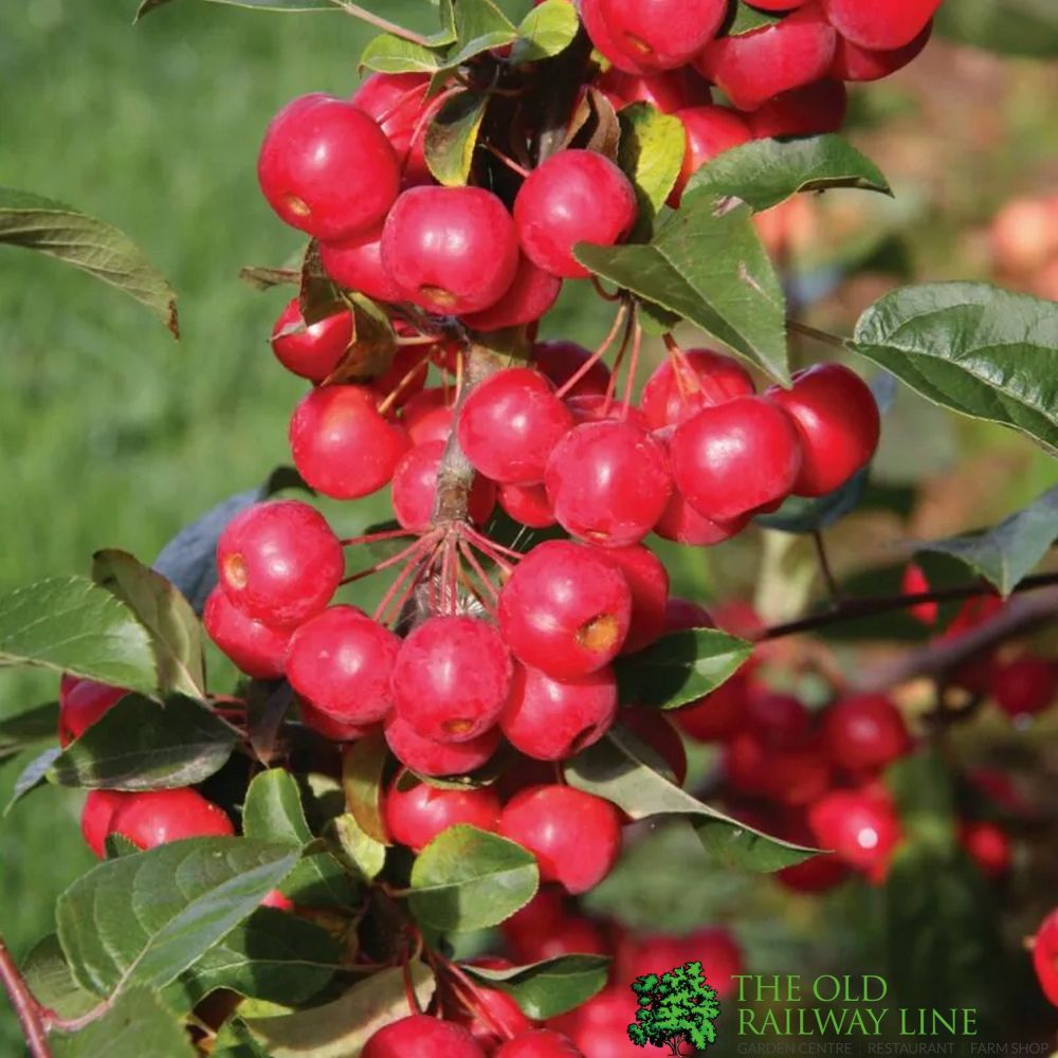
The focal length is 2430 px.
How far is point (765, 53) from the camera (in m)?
0.405
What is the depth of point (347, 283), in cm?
41.8
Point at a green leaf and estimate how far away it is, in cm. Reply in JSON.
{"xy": [664, 798], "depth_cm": 42.8}
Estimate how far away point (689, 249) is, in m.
0.387
